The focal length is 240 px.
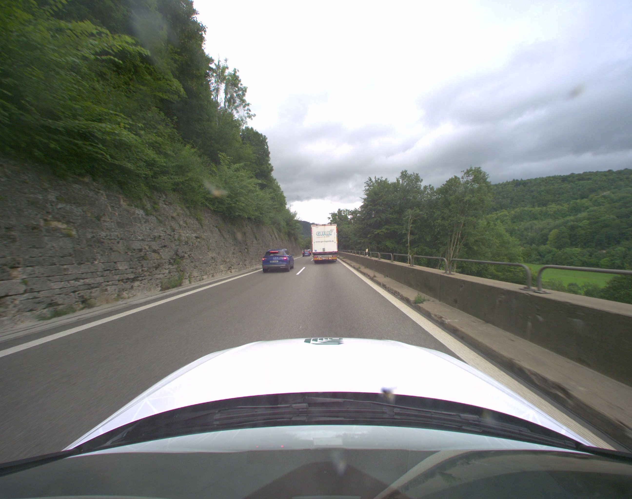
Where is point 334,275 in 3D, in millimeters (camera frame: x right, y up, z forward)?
(799, -1514, 13405)

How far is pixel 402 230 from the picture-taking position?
51.5 m

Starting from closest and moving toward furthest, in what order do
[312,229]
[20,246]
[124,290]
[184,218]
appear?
[20,246] → [124,290] → [184,218] → [312,229]

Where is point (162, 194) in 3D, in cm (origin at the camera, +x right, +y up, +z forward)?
(-742, 249, 1114)

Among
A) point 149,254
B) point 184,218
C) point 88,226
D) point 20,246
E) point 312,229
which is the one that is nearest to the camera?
point 20,246

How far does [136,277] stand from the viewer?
828 cm

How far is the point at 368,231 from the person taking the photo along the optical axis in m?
55.0

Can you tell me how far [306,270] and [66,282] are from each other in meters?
12.1

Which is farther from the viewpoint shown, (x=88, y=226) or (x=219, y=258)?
(x=219, y=258)

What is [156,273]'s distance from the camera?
30.2 ft

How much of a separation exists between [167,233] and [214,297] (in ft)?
16.4

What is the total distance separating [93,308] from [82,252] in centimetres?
160

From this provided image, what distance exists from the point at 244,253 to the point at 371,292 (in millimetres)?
14303

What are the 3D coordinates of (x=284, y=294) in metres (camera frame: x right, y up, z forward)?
(-1.25, -1.57, 8.14)

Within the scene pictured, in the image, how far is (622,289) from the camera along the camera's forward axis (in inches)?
1538

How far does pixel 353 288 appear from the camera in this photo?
8.81 metres

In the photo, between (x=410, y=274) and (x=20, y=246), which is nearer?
(x=20, y=246)

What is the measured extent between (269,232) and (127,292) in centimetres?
2502

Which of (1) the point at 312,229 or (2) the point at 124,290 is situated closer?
(2) the point at 124,290

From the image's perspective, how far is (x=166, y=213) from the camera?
11.0m

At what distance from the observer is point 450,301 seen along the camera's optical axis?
5557 mm

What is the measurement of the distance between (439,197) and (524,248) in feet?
72.2

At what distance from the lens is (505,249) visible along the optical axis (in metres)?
50.4
